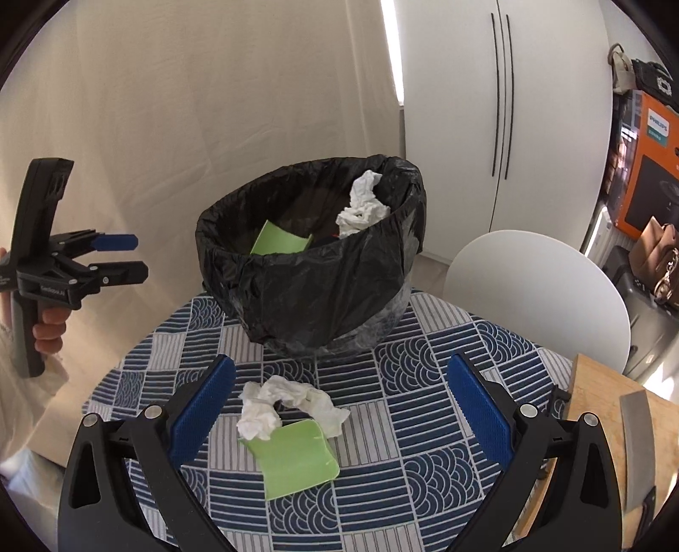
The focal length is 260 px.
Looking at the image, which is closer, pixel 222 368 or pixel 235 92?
pixel 222 368

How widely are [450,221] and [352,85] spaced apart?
85.3 centimetres

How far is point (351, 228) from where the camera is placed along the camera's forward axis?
0.956 feet

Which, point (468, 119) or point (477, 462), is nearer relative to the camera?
point (477, 462)

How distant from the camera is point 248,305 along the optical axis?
0.227m

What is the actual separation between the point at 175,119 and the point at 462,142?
1.118 metres

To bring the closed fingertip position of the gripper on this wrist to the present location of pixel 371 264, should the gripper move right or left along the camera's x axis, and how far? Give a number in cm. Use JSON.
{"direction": "right", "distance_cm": 2.4}

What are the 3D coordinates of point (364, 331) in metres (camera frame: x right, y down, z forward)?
(0.030, 0.057, 0.297)

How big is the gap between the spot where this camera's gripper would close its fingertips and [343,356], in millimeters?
203

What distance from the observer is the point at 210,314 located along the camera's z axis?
16.12 inches

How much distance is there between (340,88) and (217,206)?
0.745 meters

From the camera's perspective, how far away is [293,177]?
36.0cm

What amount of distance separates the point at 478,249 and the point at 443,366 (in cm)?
23.3

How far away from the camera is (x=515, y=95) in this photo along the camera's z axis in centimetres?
66.1

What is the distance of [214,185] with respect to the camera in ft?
1.870

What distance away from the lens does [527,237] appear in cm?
35.8

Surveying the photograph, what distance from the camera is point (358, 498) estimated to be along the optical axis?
7.58 inches

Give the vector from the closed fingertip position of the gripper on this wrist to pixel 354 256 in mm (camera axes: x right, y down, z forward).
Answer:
(10, -55, 59)

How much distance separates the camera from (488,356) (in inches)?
11.31

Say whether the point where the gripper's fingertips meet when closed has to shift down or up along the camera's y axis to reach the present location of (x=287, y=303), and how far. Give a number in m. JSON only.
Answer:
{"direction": "up", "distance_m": 0.020}

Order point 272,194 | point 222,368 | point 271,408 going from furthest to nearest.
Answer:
point 272,194 > point 271,408 > point 222,368

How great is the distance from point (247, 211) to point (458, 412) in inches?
14.54

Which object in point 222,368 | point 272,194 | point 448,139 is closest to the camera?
point 222,368

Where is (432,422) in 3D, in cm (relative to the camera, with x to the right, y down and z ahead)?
(10.3, 15.3, 24.3)

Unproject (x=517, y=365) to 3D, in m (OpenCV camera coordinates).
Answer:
(0.230, 0.107, 0.266)

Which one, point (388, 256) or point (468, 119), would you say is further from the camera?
point (468, 119)

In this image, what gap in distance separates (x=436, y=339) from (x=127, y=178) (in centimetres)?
65.4
